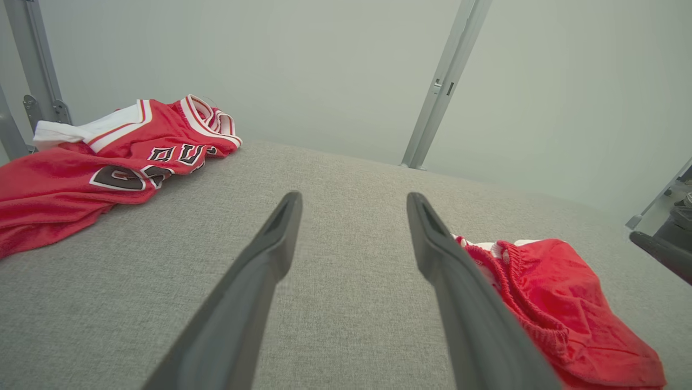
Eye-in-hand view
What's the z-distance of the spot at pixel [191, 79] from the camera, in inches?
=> approximately 26.2 in
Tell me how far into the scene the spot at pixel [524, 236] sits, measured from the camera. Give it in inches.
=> approximately 14.6 in
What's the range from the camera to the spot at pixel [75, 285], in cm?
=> approximately 18.5 cm
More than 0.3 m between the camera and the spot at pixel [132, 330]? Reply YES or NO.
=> NO
